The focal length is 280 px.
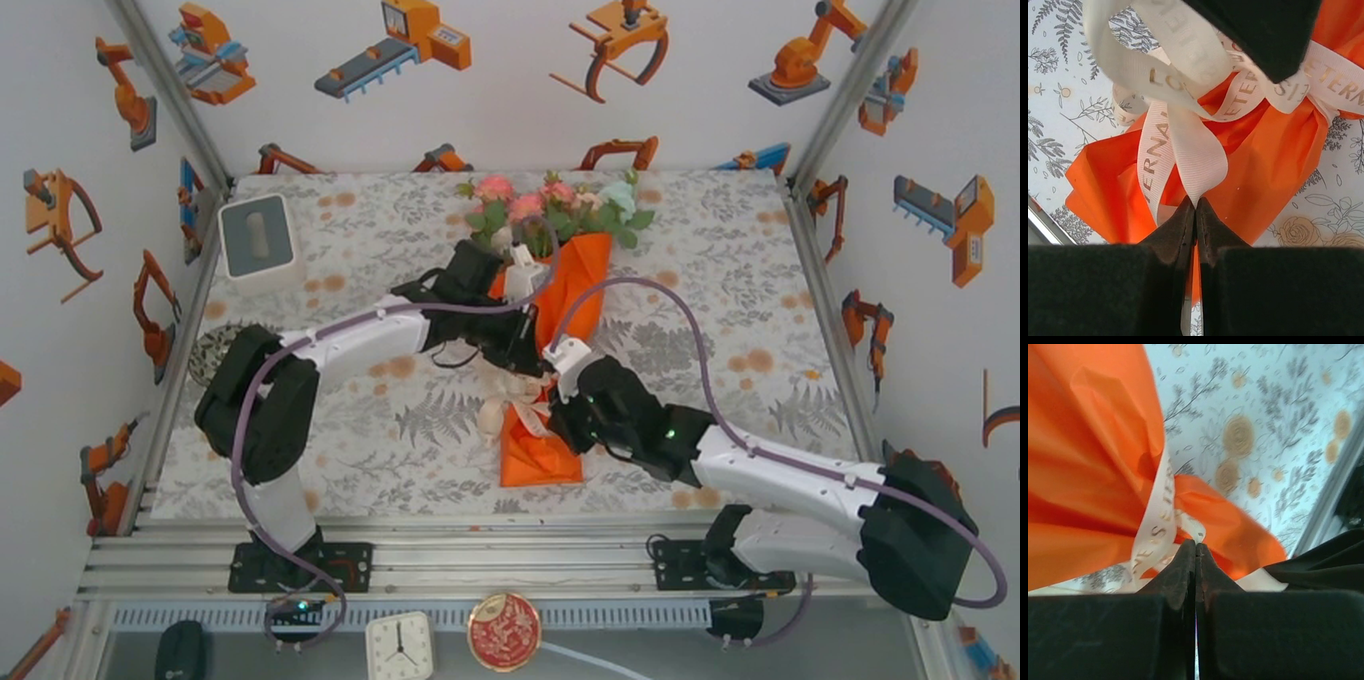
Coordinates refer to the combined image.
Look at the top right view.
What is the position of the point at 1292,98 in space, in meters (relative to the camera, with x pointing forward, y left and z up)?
(0.145, -0.051, 0.037)

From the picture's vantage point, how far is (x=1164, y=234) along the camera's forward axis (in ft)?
0.299

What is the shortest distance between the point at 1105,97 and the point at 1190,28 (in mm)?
122

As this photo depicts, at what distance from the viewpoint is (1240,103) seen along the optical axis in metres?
0.156

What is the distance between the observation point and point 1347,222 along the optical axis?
0.205m

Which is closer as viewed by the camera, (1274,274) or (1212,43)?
(1274,274)

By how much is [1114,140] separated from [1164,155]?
34 mm

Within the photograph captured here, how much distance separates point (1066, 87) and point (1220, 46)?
0.529ft

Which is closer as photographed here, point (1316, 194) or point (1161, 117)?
point (1161, 117)

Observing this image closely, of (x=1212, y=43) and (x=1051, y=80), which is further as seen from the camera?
(x=1051, y=80)

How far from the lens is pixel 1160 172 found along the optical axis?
137mm

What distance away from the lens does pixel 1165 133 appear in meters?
0.134

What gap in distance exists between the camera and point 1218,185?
0.502 ft

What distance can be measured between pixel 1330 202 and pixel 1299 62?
5.11 inches

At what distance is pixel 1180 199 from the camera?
14.9 centimetres

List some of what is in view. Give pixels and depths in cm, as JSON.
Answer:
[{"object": "ribbon", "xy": [1183, 151], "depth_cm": 12.7}]

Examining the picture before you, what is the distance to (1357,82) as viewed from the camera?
0.477ft

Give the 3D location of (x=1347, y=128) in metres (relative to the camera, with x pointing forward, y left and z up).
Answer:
(0.205, -0.114, 0.030)
